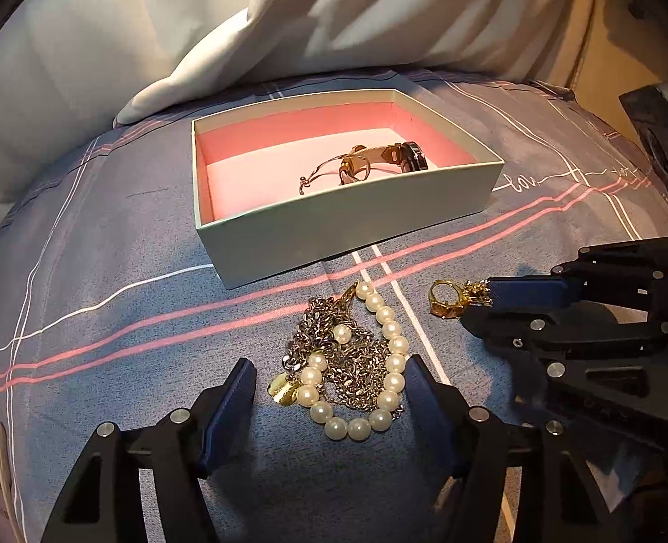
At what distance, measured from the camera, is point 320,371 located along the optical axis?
12.0 centimetres

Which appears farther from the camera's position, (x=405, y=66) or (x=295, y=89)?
(x=405, y=66)

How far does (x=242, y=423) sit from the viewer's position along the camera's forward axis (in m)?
0.104

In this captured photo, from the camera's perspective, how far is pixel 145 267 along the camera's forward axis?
0.505 feet

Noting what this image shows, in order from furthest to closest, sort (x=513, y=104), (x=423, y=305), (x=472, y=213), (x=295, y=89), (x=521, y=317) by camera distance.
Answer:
(x=513, y=104) → (x=295, y=89) → (x=472, y=213) → (x=423, y=305) → (x=521, y=317)

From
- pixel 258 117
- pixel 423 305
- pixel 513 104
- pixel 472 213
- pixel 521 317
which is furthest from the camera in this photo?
pixel 513 104

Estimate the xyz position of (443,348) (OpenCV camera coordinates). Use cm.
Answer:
(5.6, 3.8, 13.0)

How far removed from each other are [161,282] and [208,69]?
26.3cm

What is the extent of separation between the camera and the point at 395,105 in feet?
0.811

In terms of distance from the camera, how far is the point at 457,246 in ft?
0.562

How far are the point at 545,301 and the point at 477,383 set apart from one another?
2.23 inches

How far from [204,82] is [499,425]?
41.2cm

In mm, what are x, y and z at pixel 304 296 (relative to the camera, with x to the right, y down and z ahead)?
(-16, 13, 147)

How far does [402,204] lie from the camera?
15.3 cm

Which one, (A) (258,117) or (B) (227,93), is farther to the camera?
(B) (227,93)

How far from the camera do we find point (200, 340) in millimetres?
127

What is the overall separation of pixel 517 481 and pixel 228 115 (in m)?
0.310

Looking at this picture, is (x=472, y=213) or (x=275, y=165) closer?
(x=472, y=213)

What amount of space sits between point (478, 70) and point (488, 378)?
0.652 m

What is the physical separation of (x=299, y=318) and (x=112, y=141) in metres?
0.427

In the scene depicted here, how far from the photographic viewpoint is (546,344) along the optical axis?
0.081 m

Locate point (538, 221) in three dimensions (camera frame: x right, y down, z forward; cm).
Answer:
(16.8, -4.4, 18.4)

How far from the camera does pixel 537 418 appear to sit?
100 millimetres
